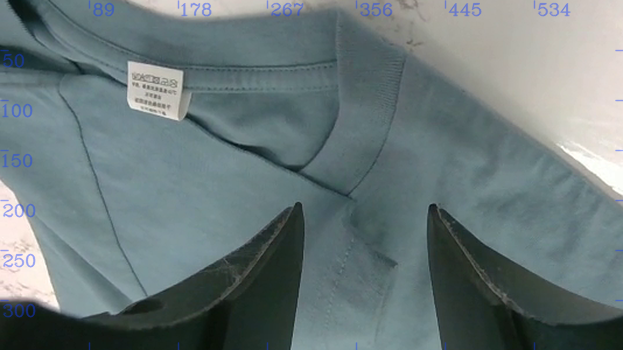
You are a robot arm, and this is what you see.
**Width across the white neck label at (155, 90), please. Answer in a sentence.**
From the image, the width of the white neck label at (155, 90) is estimated at 26 millimeters.

